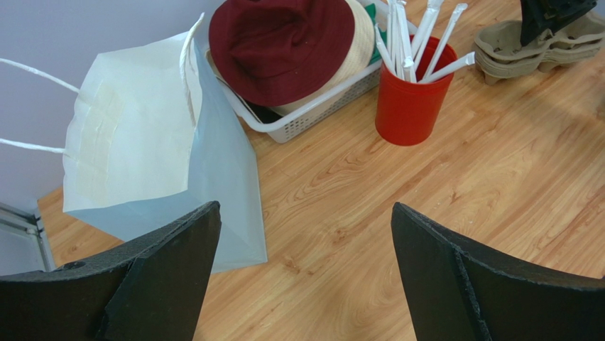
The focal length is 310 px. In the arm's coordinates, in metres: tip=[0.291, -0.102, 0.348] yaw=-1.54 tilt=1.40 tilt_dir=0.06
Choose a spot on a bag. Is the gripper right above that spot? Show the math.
Bag: at (160, 156)
Going straight down, the gripper lands at: (341, 303)
Gap right in the picture ≈ -0.254 m
Gap up in the picture ≈ 0.189 m
Picture right, in the arm's axes = (cos(yaw), sin(yaw)) = (cos(-1.54), sin(-1.54)) = (0.031, -1.000)
Picture up, in the arm's axes = (-sin(yaw), cos(yaw)) = (1.000, 0.031)
Move = gap right * picture right + gap up * picture up = -0.254 * (0.031, -1.000) + 0.189 * (1.000, 0.031) = (0.181, 0.260) m
New position = tip + move = (0.291, -0.102) + (0.181, 0.260) = (0.472, 0.158) m
Length of the move = sqrt(0.181^2 + 0.260^2) = 0.317 m
Lined up (within 0.02 m)? 0.317 >= 0.02, so no
